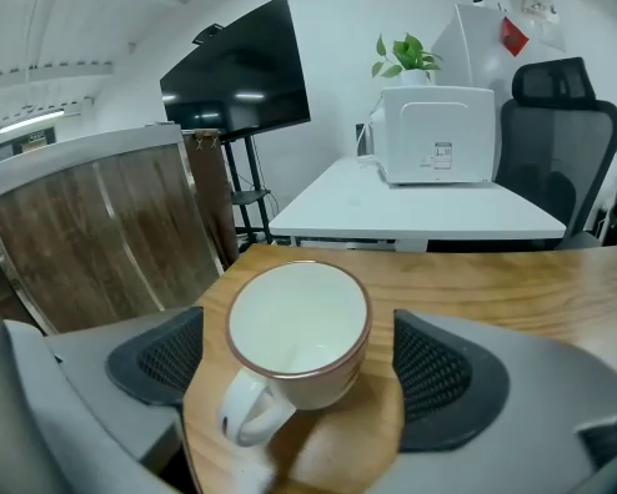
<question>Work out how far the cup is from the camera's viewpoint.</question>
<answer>The depth is 8.1 cm.</answer>
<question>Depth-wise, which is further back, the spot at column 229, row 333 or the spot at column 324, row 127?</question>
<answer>The spot at column 324, row 127.</answer>
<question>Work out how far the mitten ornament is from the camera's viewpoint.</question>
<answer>I'd need a view that shows the mitten ornament, and this one doesn't.</answer>
